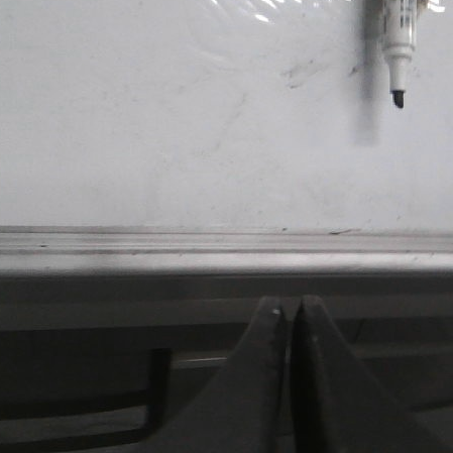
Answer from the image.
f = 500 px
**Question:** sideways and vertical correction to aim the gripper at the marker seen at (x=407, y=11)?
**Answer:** 55 mm to the right and 68 mm up.

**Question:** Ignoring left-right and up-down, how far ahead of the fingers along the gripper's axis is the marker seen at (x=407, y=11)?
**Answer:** 143 mm.

